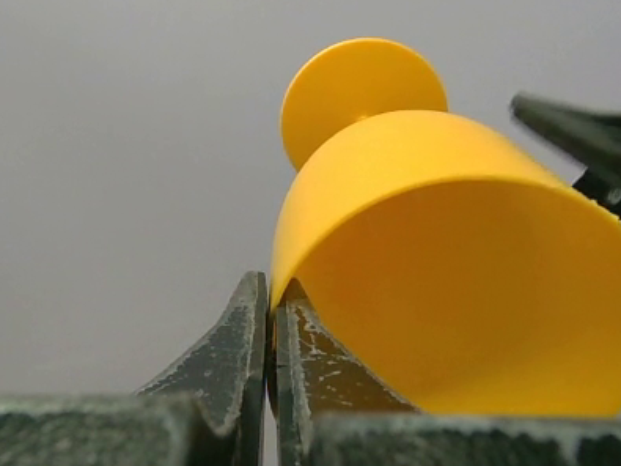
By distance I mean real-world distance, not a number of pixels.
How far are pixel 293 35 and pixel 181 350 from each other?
0.359 meters

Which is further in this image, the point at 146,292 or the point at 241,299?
the point at 146,292

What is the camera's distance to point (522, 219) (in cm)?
16.5

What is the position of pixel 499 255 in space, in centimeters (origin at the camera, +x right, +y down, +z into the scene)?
(5.2, 0.6, 17.4)

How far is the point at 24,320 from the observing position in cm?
60.4

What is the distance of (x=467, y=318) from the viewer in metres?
0.179

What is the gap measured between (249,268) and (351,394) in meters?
0.592

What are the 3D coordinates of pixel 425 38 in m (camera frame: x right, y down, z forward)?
(0.129, -0.219, 0.695)

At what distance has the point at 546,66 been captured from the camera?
28.82 inches

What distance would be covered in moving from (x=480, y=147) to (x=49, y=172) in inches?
21.19

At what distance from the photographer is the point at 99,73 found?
58.3 cm

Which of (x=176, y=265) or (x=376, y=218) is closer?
(x=376, y=218)

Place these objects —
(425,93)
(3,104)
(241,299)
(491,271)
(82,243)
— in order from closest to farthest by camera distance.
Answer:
(241,299)
(491,271)
(425,93)
(3,104)
(82,243)

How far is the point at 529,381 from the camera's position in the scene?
15.9cm

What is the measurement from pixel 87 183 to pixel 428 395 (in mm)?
508

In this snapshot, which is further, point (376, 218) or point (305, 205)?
point (376, 218)

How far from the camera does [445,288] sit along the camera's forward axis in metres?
0.184

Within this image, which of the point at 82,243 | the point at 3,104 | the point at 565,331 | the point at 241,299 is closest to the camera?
the point at 241,299

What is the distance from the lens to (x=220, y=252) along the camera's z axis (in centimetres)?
66.4

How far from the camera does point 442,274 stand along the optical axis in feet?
0.604

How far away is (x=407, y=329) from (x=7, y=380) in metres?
0.555

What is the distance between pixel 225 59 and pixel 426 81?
40.3 cm

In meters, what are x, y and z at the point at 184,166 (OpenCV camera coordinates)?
(-0.130, -0.069, 0.632)
